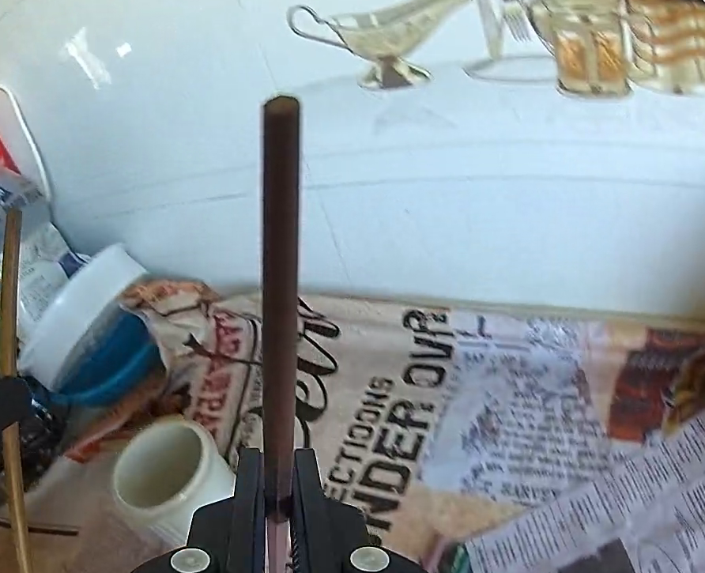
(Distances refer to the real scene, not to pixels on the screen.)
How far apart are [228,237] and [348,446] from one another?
0.253 m

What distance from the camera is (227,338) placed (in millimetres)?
565

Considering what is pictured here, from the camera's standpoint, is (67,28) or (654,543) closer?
(654,543)

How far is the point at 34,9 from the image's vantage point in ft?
1.198

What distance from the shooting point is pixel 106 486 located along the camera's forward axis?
430 mm

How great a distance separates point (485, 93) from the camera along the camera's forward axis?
0.323 metres

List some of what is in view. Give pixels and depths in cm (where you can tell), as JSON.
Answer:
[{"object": "darker chopstick", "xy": [282, 297]}, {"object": "desk", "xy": [638, 455], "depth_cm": 32.8}, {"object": "white cup", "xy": [167, 483]}]

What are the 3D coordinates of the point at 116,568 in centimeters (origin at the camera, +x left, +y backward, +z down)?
(20.7, -35.0, 25.5)

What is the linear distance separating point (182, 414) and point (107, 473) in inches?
4.19

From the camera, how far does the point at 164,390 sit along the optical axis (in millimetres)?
528

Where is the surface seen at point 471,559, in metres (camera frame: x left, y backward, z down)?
(-0.093, -0.304, 0.190)

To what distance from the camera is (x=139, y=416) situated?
502mm

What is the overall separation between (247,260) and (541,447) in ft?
1.151

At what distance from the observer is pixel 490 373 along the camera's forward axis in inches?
17.19

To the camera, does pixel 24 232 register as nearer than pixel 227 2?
No

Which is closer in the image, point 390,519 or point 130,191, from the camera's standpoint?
point 390,519

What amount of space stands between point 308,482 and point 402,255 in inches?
14.08

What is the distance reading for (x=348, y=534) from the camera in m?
0.085
